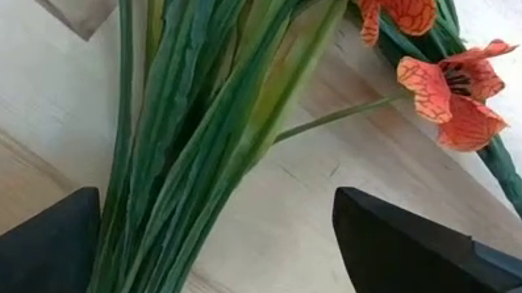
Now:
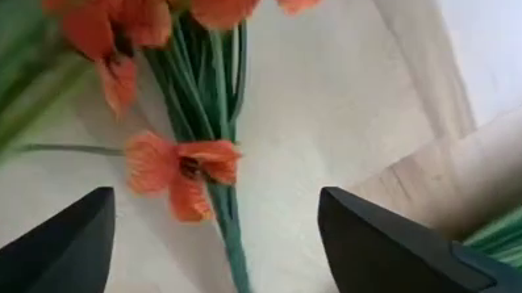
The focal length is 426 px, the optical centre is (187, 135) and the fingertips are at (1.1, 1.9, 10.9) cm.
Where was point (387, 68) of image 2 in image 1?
out of view
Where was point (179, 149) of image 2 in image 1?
[445, 65]
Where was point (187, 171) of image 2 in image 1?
[456, 88]
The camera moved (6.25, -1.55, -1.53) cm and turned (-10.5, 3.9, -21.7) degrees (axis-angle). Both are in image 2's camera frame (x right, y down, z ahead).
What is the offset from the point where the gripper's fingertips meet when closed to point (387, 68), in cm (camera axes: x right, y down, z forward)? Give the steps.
Match in image 1: out of view, so can't triangulate
Depth by eye ≈ 14.2 cm
Right of the camera = (x - centre x) * depth / focal length = (387 - 187) * 14.2 / 426 = 6.7 cm
Down from the camera = (y - centre y) * depth / focal length = (68 - 135) * 14.2 / 426 = -2.2 cm
Offset = (right, down, depth) - fingertips = (6.7, -2.2, 14.2) - (1.1, 1.9, 10.9) = (5.6, -4.1, 3.3) cm
Would the fingertips close on that exact spot? no
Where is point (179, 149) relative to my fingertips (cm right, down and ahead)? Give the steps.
Match in image 1: (445, 65)
Lens distortion: small
Corrected for the turn = (445, 65) rotated by (10.5, -3.9, 21.7) degrees = (435, 84)
Disparity in x = 435 - 179 = 256 px
Pixels from centre = 435 - 187 = 248 px
Depth = (focal length * move right - pixels from centre * move ahead) / disparity = (426 * 6.25 - 248 * (-1.53)) / 256 = (2662.5 - (-379.44)) / 256 = 3041.94 / 256 = 11.9 cm
Right of the camera = (x - centre x) * depth / focal length = (179 - 187) * 11.9 / 426 = -0.2 cm
Down from the camera = (y - centre y) * depth / focal length = (149 - 135) * 11.9 / 426 = 0.4 cm
Offset = (right, down, depth) - fingertips = (-0.2, 0.4, 11.9) - (1.1, 1.9, 10.9) = (-1.3, -1.5, 1.0) cm
Would the fingertips close on that exact spot? maybe
